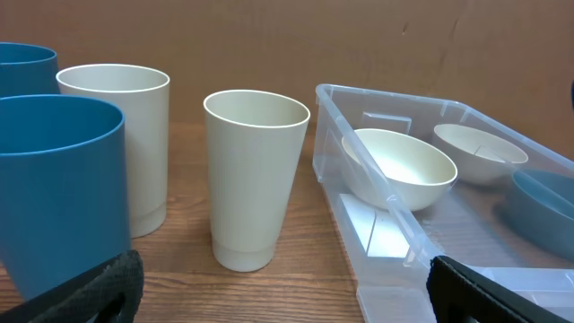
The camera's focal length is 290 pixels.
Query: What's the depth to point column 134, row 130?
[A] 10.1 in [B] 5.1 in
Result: A
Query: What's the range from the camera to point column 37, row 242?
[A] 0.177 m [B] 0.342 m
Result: A
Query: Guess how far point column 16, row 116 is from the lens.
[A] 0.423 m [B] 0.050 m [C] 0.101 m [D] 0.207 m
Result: D
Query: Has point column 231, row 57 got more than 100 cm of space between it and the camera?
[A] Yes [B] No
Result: B
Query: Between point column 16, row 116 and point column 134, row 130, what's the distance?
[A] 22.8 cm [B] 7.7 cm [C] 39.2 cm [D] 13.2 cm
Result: B
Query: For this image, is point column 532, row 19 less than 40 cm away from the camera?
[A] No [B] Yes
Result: A
